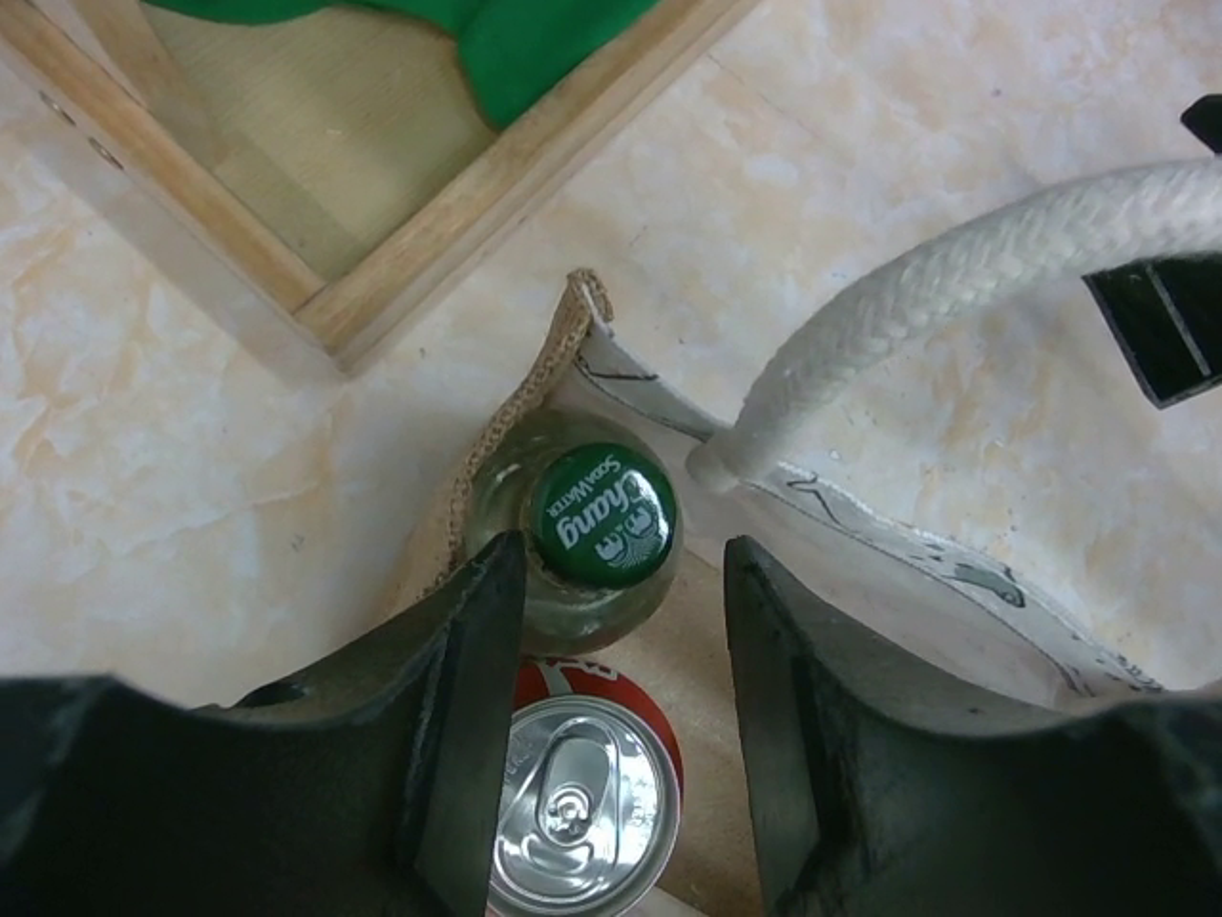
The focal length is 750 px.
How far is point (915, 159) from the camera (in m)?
0.357
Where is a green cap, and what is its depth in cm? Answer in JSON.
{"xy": [604, 507], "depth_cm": 13.0}
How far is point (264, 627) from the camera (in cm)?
27.2
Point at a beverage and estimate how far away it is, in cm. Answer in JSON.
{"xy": [569, 478], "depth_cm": 13.0}
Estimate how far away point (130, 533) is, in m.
0.267
